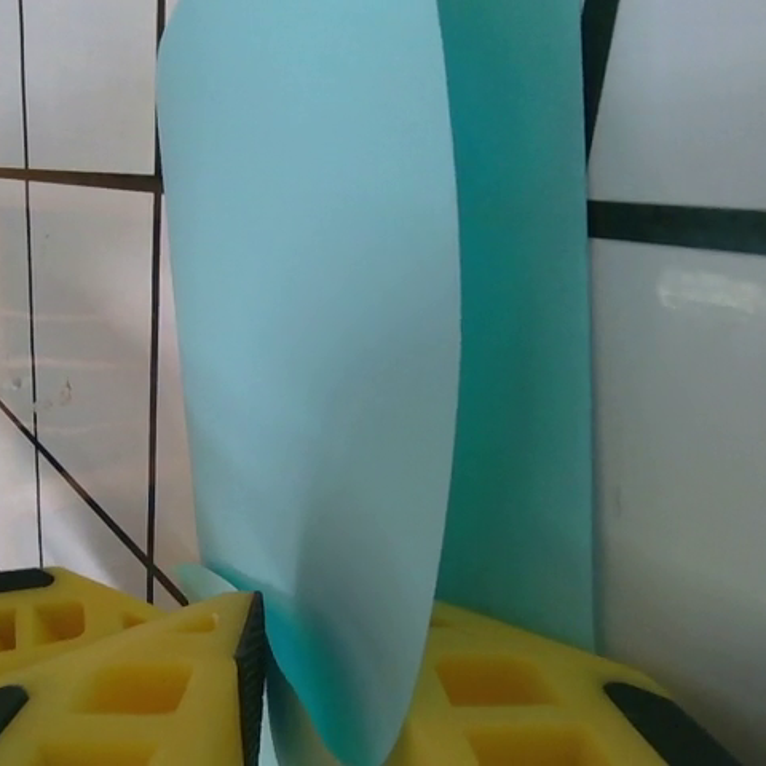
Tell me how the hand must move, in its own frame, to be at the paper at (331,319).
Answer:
right 0.2 centimeters, up 4.3 centimeters, forward 1.1 centimeters
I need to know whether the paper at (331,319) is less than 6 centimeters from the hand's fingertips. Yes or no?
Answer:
yes
